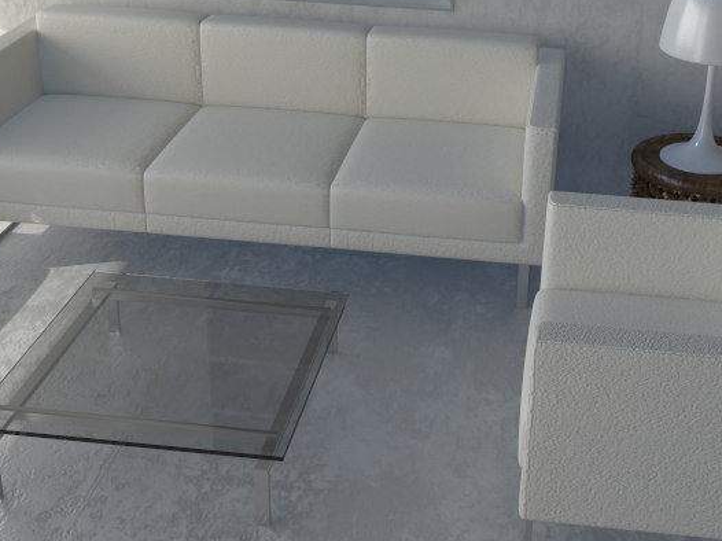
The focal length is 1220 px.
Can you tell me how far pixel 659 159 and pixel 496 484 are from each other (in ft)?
4.66

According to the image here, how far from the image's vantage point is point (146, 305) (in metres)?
3.32

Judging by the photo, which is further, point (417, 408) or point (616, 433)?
point (417, 408)

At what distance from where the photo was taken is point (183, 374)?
301 cm

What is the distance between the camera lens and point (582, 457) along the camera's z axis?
2.46m

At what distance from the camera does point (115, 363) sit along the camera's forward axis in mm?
3061

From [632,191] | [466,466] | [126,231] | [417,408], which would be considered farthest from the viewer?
[126,231]

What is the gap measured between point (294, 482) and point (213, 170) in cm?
113

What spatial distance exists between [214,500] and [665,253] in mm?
1223

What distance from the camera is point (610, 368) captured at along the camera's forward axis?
2.36m

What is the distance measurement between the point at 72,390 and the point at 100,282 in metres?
0.55

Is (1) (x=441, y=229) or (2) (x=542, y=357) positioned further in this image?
(1) (x=441, y=229)

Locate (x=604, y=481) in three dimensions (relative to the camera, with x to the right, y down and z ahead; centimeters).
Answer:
(50, 43, 248)

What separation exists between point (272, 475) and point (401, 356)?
0.63m

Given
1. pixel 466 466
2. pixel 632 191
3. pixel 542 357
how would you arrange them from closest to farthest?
pixel 542 357 < pixel 466 466 < pixel 632 191

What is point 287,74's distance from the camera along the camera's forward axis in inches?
162

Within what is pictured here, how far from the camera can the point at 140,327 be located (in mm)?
3217

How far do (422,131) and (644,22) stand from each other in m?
0.85

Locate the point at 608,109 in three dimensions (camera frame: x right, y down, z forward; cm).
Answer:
(87, -57, 420)

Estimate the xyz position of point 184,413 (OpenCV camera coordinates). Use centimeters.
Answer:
(-40, 33, 286)

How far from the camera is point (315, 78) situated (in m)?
4.09

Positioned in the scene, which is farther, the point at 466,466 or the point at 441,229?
the point at 441,229

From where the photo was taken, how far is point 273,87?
163 inches
